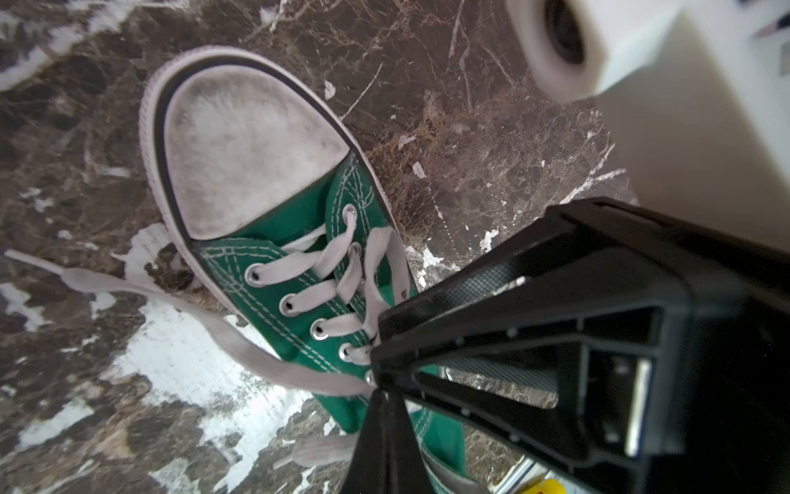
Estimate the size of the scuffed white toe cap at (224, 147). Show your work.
Real size ≈ 5.5 cm
Edge pixels: (171, 184), (300, 97)
Size in the image = √((300 − 171)² + (184 − 97)²) = 156 px
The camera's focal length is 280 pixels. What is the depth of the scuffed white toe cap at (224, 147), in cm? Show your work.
Distance = focal length × real size ÷ size in the image = 280 × 5.5 ÷ 156 = 9.9 cm
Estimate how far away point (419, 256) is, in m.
0.189
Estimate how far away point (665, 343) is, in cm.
6.0
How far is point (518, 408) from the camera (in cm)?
9.0
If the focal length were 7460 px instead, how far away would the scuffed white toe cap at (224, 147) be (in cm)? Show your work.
Distance = focal length × real size ÷ size in the image = 7460 × 5.5 ÷ 156 = 263.0 cm
